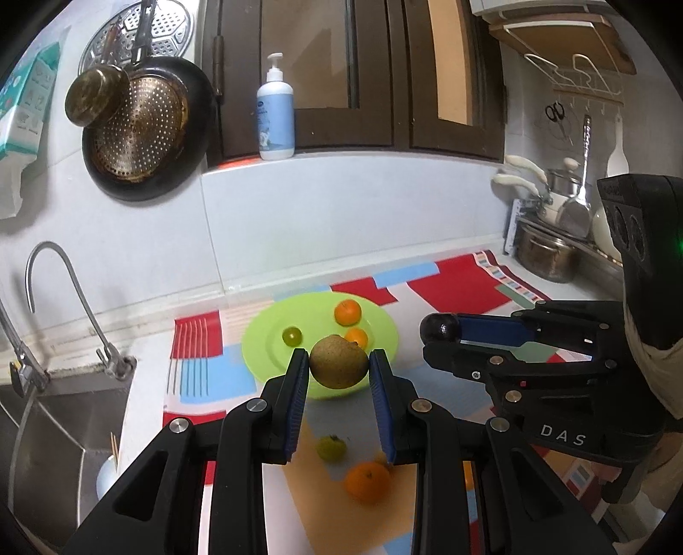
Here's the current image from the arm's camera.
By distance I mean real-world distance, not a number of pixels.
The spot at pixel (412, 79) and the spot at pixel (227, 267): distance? 53.0 cm
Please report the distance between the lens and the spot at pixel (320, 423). 26.0 cm
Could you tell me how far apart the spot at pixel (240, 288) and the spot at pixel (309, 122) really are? 32.4 cm
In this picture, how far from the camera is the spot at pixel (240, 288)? 43.2 cm
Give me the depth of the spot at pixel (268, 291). 44.4 cm
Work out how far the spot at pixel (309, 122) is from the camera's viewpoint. 40.2 cm
